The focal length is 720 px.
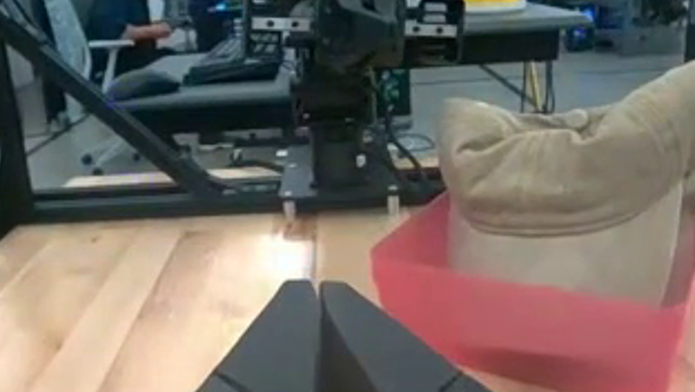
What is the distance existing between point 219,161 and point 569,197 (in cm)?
59.6

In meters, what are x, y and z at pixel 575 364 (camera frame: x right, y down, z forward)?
(0.129, 0.097, 0.436)

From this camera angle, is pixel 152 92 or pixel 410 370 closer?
pixel 410 370

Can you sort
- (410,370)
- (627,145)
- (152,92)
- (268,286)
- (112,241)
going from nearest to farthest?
(410,370), (627,145), (268,286), (112,241), (152,92)

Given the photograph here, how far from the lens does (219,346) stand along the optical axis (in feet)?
1.664

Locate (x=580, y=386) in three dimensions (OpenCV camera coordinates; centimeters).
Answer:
(13.3, 11.1, 44.1)

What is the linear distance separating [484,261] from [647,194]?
0.110m

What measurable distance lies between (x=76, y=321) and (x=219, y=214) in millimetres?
255

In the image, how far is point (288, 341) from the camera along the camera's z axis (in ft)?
0.268

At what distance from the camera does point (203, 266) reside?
64.9cm

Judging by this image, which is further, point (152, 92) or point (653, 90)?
point (152, 92)

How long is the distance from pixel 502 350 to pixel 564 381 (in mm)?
38

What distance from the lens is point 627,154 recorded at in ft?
1.524

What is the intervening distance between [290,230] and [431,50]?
0.226 metres

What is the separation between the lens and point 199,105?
1123 millimetres

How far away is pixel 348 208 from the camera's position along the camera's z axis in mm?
772

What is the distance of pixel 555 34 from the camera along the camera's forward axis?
1.127 m

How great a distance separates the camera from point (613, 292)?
1.545 ft

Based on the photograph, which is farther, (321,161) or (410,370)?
(321,161)

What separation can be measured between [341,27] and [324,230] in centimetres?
22.6

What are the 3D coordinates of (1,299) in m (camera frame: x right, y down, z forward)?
(-0.299, 0.090, 0.589)

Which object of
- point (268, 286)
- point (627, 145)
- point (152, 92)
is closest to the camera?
point (627, 145)

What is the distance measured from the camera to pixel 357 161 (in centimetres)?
77.7
